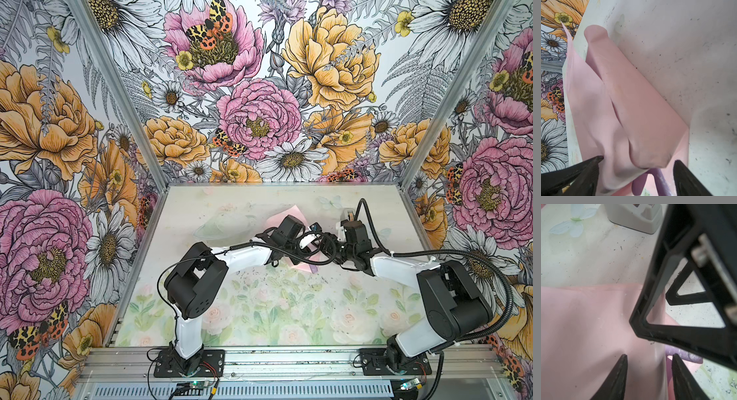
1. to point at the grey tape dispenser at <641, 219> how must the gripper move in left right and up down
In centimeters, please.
Pointing the fingers straight at the grey tape dispenser at <641, 219> calls for a shift of 1.3 cm to the left and 12.0 cm up.
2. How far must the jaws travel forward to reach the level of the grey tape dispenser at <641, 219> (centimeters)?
Projected onto the approach axis, the distance from the fingertips to the grey tape dispenser at <641, 219> comes to 19.1 cm.
